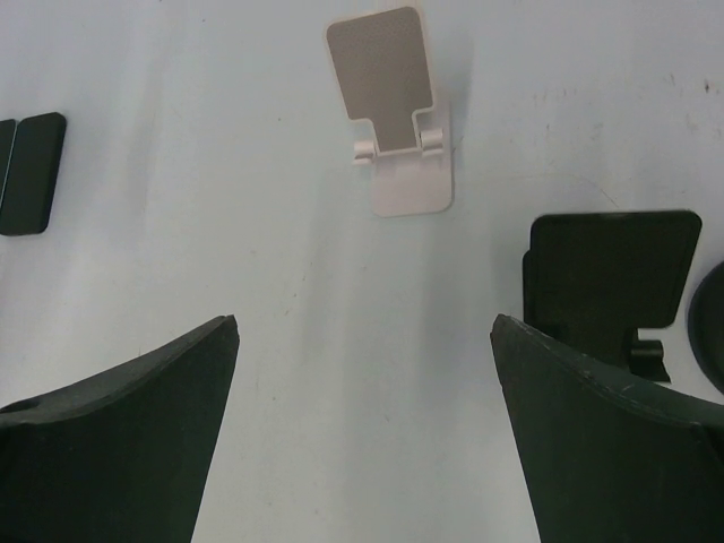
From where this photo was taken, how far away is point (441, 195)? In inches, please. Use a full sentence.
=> Looking through the camera, point (441, 195) is about 13.7 inches away.
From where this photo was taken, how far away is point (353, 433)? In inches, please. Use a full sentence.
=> Looking through the camera, point (353, 433) is about 13.2 inches away.
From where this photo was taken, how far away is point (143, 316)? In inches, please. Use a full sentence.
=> Looking through the camera, point (143, 316) is about 16.6 inches away.
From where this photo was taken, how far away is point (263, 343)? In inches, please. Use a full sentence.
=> Looking through the camera, point (263, 343) is about 14.8 inches away.
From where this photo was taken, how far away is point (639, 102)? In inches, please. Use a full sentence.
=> Looking through the camera, point (639, 102) is about 12.7 inches away.
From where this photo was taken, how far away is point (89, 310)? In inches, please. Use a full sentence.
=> Looking through the camera, point (89, 310) is about 17.5 inches away.
